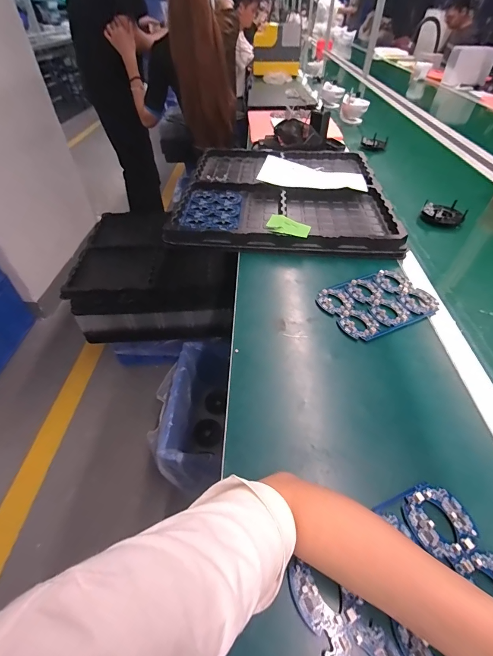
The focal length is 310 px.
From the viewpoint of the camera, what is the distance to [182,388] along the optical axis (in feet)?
3.292

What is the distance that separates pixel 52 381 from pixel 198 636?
159.4 centimetres

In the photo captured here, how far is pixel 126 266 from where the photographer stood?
3.536 ft

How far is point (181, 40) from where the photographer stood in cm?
112.8

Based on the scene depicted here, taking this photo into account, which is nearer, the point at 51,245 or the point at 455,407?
the point at 455,407

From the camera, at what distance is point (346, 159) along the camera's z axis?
1.042m

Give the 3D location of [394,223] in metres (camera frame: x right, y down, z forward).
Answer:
(0.338, -0.240, 0.701)

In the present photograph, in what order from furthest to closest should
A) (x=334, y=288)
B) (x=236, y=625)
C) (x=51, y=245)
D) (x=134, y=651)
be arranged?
(x=51, y=245) → (x=334, y=288) → (x=236, y=625) → (x=134, y=651)

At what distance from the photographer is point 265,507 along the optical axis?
25.4 cm

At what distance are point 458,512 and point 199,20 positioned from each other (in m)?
1.550

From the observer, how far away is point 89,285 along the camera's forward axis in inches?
40.34

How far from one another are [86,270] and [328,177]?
85.5 cm

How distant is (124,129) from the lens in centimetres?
168.1

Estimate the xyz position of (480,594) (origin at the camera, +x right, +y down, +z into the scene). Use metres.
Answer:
(0.161, 0.184, 0.211)

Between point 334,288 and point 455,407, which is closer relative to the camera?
point 455,407

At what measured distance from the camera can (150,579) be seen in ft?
0.502

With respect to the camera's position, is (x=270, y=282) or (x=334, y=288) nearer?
(x=334, y=288)

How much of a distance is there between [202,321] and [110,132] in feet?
4.434

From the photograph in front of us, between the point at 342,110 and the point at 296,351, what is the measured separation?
4.766 ft

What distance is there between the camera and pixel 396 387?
0.464 meters

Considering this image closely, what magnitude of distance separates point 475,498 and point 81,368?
139.6cm

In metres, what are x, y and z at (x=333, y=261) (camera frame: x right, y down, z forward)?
(0.192, -0.147, 0.678)

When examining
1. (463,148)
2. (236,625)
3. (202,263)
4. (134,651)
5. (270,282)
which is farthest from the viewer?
(463,148)
